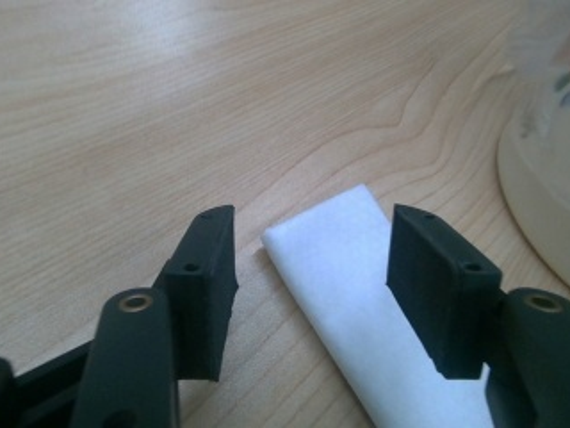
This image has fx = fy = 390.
Q1. Pixel x=515, y=252 nearer to the lens than the strip at pixel x=358, y=286? Reply YES or NO.
A1. NO.

Q2. Please tell me the depth of pixel x=54, y=59 as seen from the camera. Measure in centimetres. Just the number.
A2. 15.5

Q3. Distance of pixel x=398, y=120 from the lens (centimetres)? Just the number.
A3. 18.6

Q4. Can you tell if pixel x=515, y=116 is closer to the camera than pixel x=257, y=104? Reply YES or NO.
A4. NO.

Q5. In this picture, how far from the camera is pixel x=537, y=120 (centimetres)? Just the number.
A5. 16.0

Q6. So how far away from us is pixel x=519, y=145 in this picture (centimetres)? Just the number.
A6. 16.9

Q7. Estimate the distance that separates the strip at pixel x=358, y=286 and pixel x=537, y=120. Measure in centimetres. Just the number.
A7. 10.7

